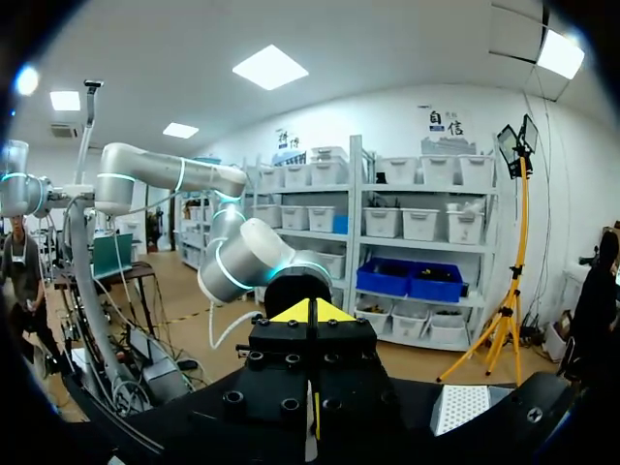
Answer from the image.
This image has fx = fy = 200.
Camera distance of point (x=214, y=252)?
a) 0.19m
b) 0.35m
b)
Camera distance of point (x=197, y=244)?
a) 1.56m
b) 3.21m
b)
Camera distance of point (x=438, y=349)?
a) 1.95m
b) 1.31m
c) 2.90m
b)
Camera distance of point (x=359, y=315)?
a) 4.59m
b) 0.91m
c) 2.68m
d) 1.57m
d)
Camera distance of point (x=362, y=69)?
a) 2.59m
b) 1.01m
c) 4.16m
d) 1.62m
d)
Camera distance of point (x=191, y=141)?
a) 9.72m
b) 6.01m
c) 3.72m
c)
What's the depth to point (x=269, y=145)?
a) 4.19m
b) 2.83m
b)
